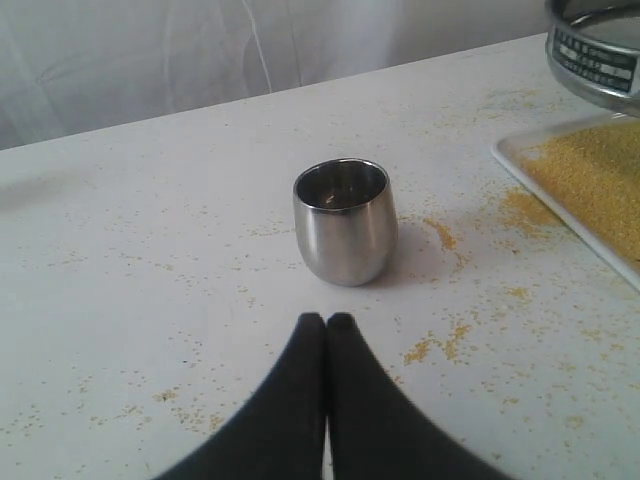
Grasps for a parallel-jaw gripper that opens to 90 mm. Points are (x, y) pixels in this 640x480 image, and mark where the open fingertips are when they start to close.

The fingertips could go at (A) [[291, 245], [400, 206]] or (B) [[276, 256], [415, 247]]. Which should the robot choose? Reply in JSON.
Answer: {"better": "A", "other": "slips"}

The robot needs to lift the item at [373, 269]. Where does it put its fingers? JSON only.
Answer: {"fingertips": [[282, 227], [408, 211]]}

